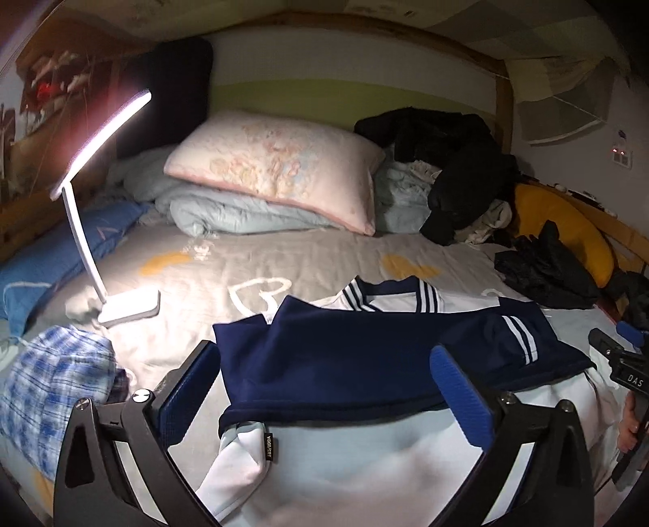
the bed @ (x=284, y=260) distance from point (x=357, y=97):
826 millimeters.
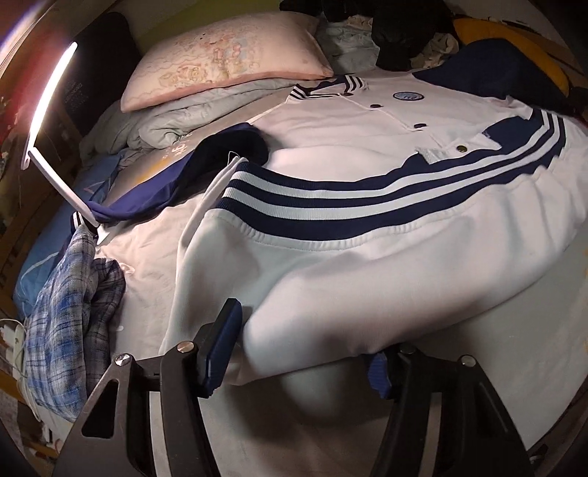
the folded white jacket @ (x=368, y=228) distance from point (x=268, y=393):
115 millimeters.
